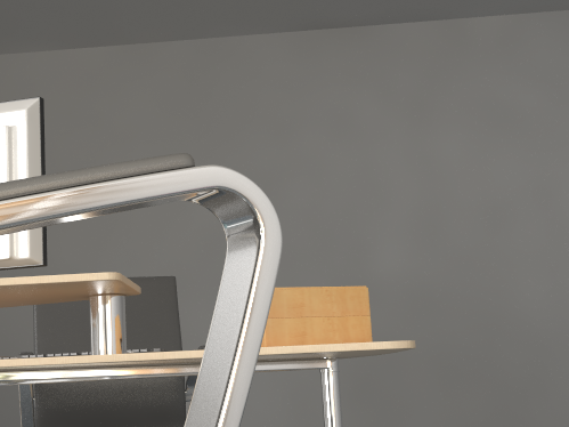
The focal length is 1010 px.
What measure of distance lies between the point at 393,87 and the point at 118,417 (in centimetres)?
403

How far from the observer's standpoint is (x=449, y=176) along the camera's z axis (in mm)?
6640

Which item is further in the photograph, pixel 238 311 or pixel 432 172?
pixel 432 172

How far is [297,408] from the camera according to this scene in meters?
6.39

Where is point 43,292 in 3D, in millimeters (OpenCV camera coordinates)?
(-507, 168, 2097)

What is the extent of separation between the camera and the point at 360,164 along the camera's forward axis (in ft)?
21.8

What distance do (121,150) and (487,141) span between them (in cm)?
238

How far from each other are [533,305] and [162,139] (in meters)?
2.58

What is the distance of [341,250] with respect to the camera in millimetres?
6560

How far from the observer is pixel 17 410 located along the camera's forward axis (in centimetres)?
638

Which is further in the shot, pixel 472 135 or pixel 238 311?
pixel 472 135

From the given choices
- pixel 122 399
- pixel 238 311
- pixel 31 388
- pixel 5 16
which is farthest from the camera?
pixel 5 16

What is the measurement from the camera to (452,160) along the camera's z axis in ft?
21.8

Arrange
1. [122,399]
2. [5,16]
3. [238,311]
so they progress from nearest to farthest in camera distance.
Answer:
1. [238,311]
2. [122,399]
3. [5,16]

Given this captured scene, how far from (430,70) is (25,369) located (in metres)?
5.08

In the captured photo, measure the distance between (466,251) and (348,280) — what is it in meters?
0.76

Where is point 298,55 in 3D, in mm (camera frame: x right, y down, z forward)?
(87, -1051, 6777)

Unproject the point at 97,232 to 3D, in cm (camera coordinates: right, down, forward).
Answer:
(-123, 12, 658)

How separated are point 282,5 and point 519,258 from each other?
2173 millimetres

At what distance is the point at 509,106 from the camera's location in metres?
6.72

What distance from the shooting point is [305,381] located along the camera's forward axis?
6420 mm

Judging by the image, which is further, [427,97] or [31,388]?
[427,97]

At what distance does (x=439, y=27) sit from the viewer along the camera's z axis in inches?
268
